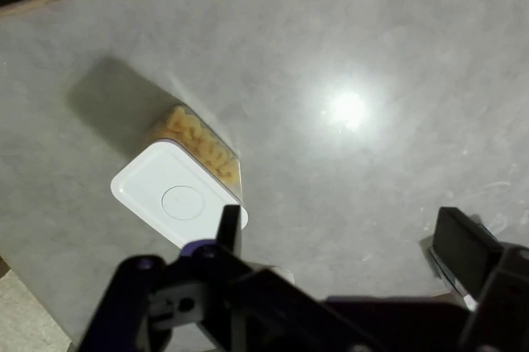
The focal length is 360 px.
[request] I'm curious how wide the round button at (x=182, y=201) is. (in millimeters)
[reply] 51mm.
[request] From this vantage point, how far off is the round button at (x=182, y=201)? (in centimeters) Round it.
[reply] 45cm.
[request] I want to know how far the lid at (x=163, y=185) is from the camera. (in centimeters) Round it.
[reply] 43cm.
